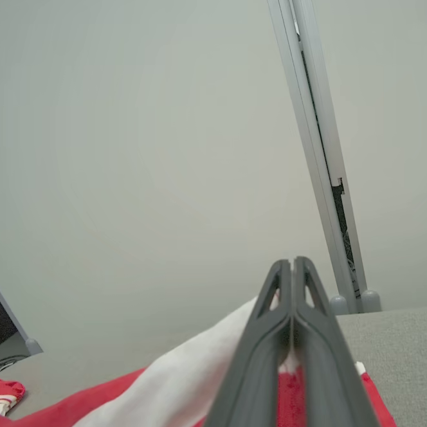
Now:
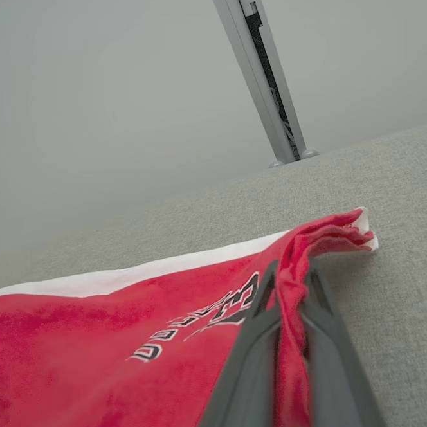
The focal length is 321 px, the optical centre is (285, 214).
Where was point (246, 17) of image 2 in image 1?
[332, 186]
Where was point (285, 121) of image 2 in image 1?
[351, 264]
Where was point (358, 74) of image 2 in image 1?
[421, 236]
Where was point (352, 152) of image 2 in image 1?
[422, 321]
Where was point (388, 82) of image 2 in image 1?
out of view
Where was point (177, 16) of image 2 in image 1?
[278, 177]
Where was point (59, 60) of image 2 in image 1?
[180, 196]
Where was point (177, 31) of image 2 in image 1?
[276, 187]
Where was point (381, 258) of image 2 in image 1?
out of view
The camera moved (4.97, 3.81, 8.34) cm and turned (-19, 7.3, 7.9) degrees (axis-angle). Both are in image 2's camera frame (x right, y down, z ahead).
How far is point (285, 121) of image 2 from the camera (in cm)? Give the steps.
Same point in image 1: (351, 264)
Lens distortion: small
Without the rotation = (351, 264) rotated by (19, -7.3, -7.9) degrees = (308, 150)
Disparity in y = 150 - 121 = 29 px
Pixels from centre = 150 - 214 = -64 px
Depth = (focal length * move down - pixels from centre * move ahead) / disparity = (321 * 3.81 - (-64) * 8.34) / 29 = (1223.01 - (-533.76)) / 29 = 1756.77 / 29 = 60.6 cm
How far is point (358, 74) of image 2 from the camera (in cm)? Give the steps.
Same point in image 1: (421, 236)
Lens distortion: small
Without the rotation = (421, 236) rotated by (19, -7.3, -7.9) degrees = (374, 113)
Disparity in y = 113 - 74 = 39 px
Pixels from centre = 113 - 214 = -101 px
Depth = (focal length * move down - pixels from centre * move ahead) / disparity = (321 * 3.81 - (-101) * 8.34) / 39 = (1223.01 - (-842.34)) / 39 = 2065.35 / 39 = 53.0 cm
